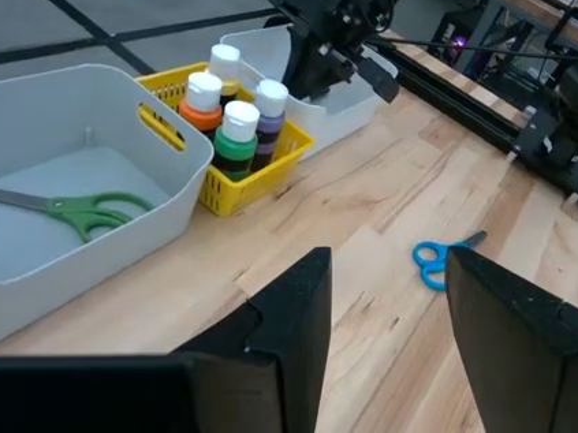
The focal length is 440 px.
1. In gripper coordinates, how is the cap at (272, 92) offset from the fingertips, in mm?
left: 82 millimeters, up: 6 millimeters, forward: 289 millimeters
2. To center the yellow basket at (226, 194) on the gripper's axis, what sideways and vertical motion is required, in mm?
left: 117 millimeters, down: 71 millimeters
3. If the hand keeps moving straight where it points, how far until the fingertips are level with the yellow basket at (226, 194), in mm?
about 243 millimeters
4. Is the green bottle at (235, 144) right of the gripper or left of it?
left
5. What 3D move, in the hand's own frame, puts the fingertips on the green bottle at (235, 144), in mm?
left: 106 millimeters, down: 29 millimeters, forward: 246 millimeters
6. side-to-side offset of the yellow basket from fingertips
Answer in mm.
left: 117 millimeters
